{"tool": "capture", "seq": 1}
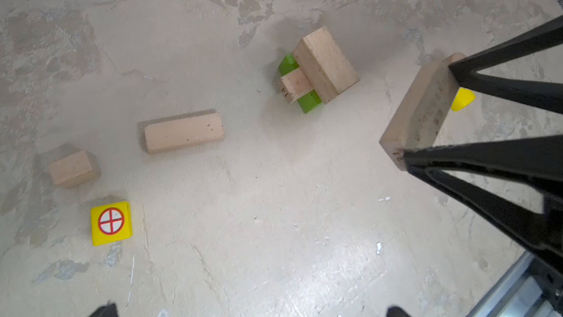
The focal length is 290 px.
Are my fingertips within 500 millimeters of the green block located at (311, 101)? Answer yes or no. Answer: yes
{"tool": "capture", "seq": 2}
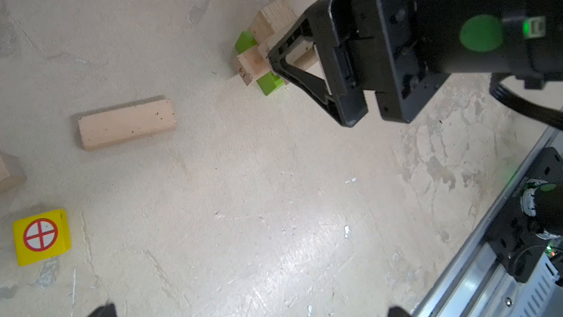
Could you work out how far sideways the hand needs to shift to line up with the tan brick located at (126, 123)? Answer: About 102 millimeters left.
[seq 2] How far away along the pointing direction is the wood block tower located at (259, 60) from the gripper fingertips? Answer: 199 millimeters.
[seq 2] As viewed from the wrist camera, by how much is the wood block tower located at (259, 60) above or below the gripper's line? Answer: Target offset 21 millimeters up.
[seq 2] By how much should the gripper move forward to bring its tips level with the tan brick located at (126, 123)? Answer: The tan brick located at (126, 123): 160 millimeters.
